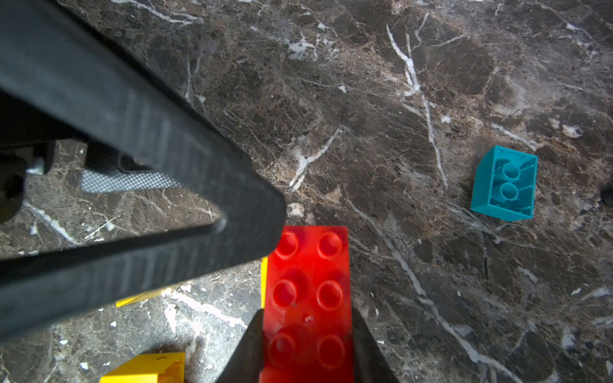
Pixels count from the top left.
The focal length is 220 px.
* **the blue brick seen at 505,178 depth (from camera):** 6.6 in.
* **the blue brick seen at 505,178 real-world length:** 2.0 in.
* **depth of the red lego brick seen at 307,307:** 3.0 in.
